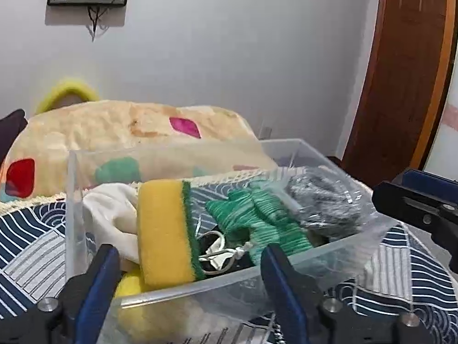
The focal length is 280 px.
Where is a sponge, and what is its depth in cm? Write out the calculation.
Pixel: (166, 242)
Opposite edges: (138, 237), (192, 228)
Apparent size = √((192 − 138)² + (237 − 228)²) = 55 px
Real size ≈ 3.0 cm
Distance = focal length × real size ÷ apparent size = 280 × 3.0 ÷ 55 = 15.3 cm
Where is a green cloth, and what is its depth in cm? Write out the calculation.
Pixel: (251, 213)
Opposite edges: (236, 242), (283, 206)
Apparent size = √((283 − 236)² + (242 − 206)²) = 59 px
Real size ≈ 4.8 cm
Distance = focal length × real size ÷ apparent size = 280 × 4.8 ÷ 59 = 22.8 cm
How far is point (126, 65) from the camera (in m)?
1.402
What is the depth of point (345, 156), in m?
2.239
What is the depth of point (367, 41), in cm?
180.2
